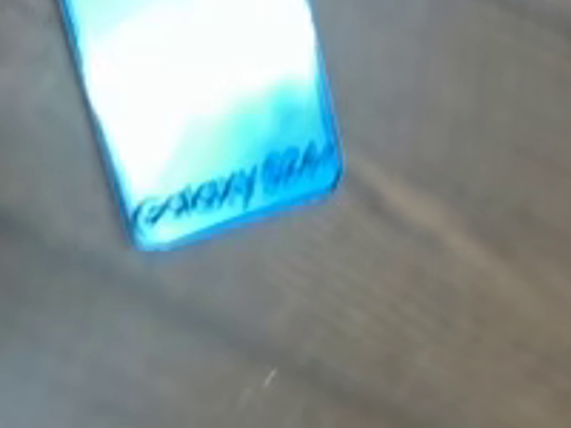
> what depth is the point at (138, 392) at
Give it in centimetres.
32.1 cm.
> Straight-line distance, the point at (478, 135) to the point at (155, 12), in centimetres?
12.6 cm or so.
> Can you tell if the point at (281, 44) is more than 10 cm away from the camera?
yes
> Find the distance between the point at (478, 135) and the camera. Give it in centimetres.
Roughly 35.1 cm.
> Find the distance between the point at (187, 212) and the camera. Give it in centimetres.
About 30.9 cm.
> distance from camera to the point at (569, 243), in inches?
Close to 14.6 in.
